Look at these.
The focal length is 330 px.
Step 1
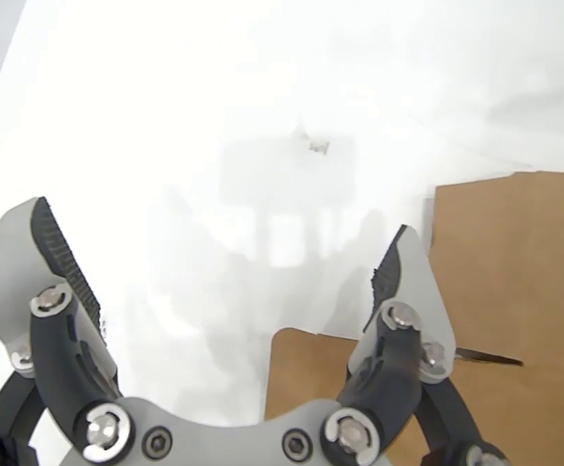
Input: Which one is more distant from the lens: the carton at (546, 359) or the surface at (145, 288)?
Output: The surface at (145, 288)
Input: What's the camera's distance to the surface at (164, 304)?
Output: ~17.7 cm
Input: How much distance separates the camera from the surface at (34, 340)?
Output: ~6.1 cm
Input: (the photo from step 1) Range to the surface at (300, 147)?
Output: ~17.4 cm
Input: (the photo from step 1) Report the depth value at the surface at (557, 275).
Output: ~14.7 cm
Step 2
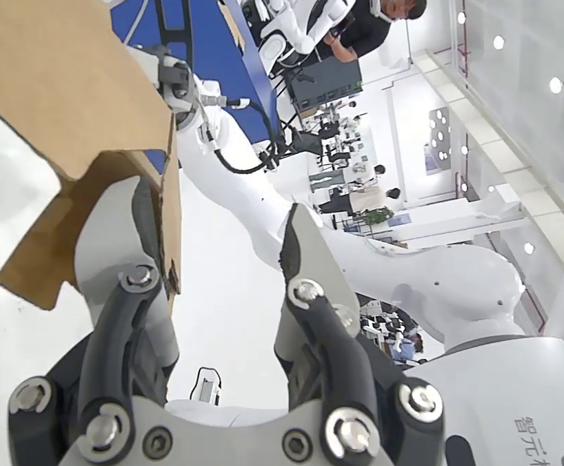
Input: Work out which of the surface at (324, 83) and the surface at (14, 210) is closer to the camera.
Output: The surface at (14, 210)
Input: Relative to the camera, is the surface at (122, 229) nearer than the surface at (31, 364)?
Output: Yes
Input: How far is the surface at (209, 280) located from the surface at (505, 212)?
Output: ~643.2 cm
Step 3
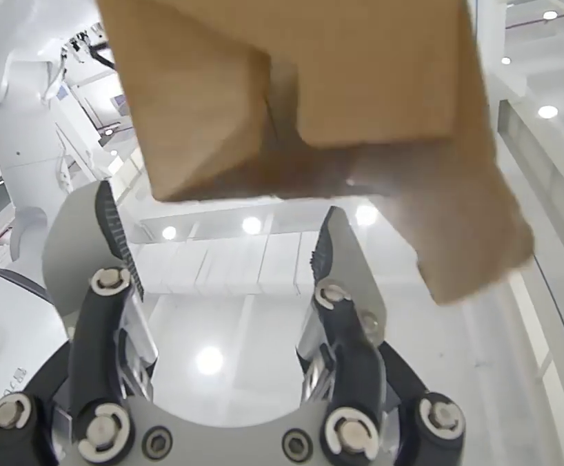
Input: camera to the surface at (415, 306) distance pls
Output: ~571.1 cm
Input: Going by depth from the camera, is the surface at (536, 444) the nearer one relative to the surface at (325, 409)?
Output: No
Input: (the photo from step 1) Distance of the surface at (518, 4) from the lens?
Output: ~16.6 cm
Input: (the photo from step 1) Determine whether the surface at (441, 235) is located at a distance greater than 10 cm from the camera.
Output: Yes
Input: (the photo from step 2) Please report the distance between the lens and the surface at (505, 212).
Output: ~670.4 cm
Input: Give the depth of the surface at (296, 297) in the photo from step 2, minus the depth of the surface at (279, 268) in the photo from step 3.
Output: -635.3 cm
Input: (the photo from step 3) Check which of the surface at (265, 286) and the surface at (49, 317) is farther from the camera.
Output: The surface at (265, 286)
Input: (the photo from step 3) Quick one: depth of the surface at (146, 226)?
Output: ~746.7 cm
